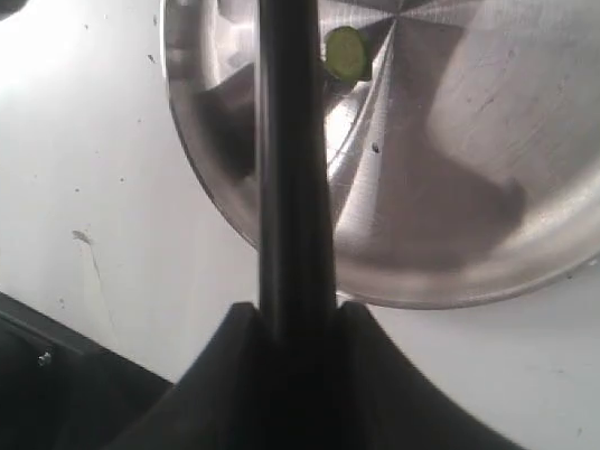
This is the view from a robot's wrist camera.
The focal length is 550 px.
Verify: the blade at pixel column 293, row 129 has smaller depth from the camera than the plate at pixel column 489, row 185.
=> Yes.
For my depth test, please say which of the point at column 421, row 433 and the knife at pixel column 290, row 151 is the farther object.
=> The knife at pixel column 290, row 151.
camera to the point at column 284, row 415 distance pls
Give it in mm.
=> 99 mm.
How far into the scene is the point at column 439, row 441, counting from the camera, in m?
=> 0.072 m.
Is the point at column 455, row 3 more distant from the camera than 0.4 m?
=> No.
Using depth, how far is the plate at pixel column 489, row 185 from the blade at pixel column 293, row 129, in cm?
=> 15.3 cm.
